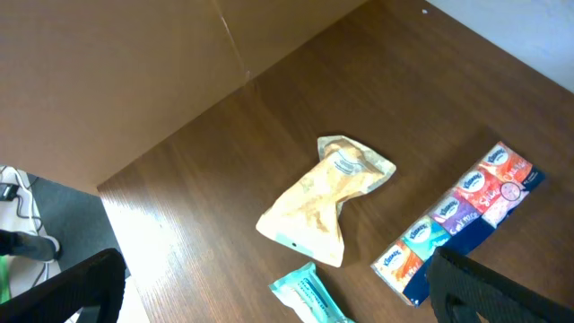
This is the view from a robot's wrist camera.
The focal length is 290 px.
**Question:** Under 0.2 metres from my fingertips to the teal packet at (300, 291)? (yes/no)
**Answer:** no

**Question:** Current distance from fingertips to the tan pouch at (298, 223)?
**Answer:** 37.9 centimetres

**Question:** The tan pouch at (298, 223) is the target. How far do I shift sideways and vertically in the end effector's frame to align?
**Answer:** right by 1.7 centimetres and down by 22.2 centimetres

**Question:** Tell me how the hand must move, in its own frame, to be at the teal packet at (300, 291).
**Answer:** right by 1.8 centimetres, down by 27.7 centimetres and forward by 22.2 centimetres

